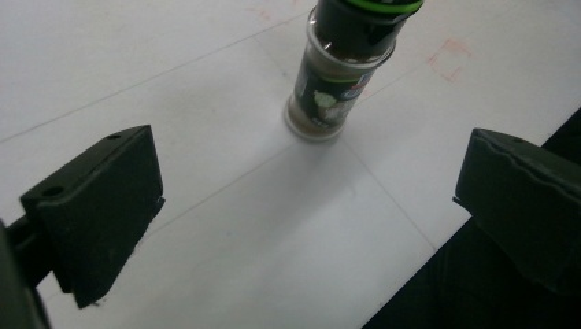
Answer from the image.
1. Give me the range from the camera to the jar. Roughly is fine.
139 millimetres.
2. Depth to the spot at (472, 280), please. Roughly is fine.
176 millimetres.
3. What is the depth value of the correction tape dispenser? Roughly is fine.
Correction tape dispenser not found.
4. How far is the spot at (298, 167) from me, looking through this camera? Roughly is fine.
187 millimetres.
